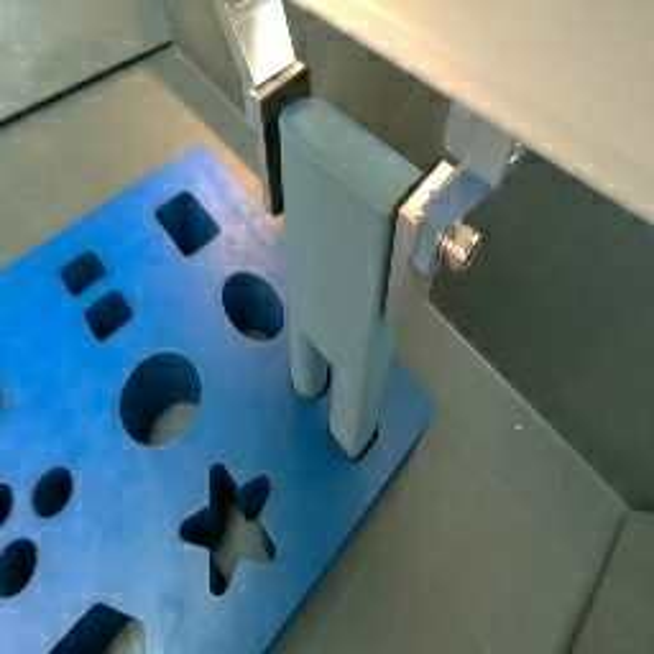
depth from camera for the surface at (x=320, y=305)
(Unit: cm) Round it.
16
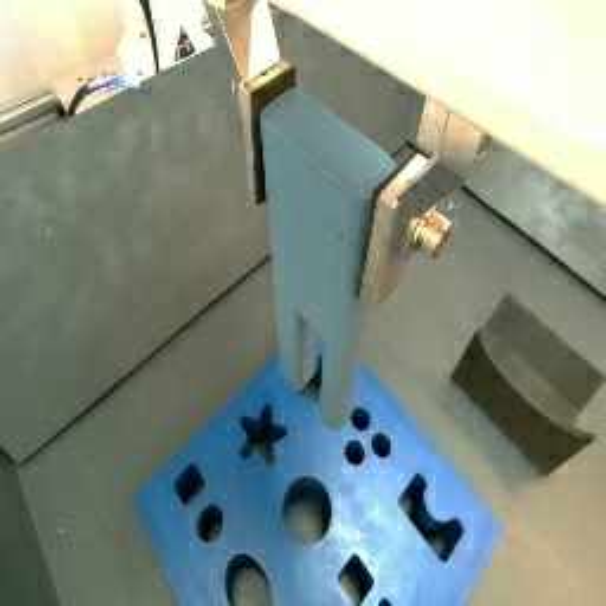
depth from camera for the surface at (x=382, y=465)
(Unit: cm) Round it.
34
